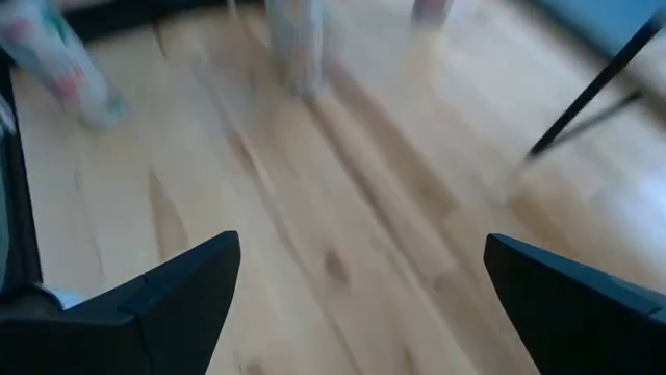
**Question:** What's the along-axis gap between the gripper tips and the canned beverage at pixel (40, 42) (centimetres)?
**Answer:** 23.8 centimetres

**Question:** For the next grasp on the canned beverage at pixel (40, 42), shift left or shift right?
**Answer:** left

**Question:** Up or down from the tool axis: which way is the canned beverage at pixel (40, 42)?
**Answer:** up

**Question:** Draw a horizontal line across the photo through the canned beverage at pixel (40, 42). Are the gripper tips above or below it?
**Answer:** below

